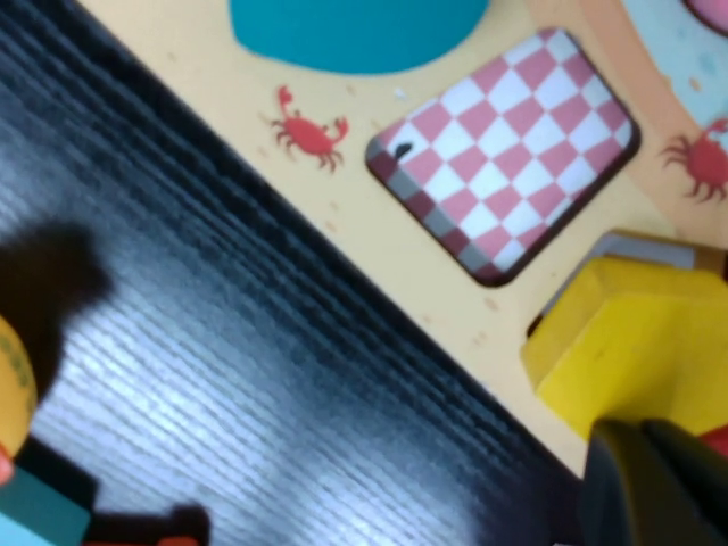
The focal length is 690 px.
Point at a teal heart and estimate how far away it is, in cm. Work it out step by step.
Position in the image: (347, 36)
Edges: (236, 37), (465, 37)
Size in the image = 465 − 236 = 229 px
Physical size ≈ 2.8 cm
Depth = focal length × physical size / size in the image = 690 × 2.8 / 229 = 8.4 cm
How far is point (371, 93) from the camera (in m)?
0.093
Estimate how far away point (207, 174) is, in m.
0.103
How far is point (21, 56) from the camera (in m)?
0.094
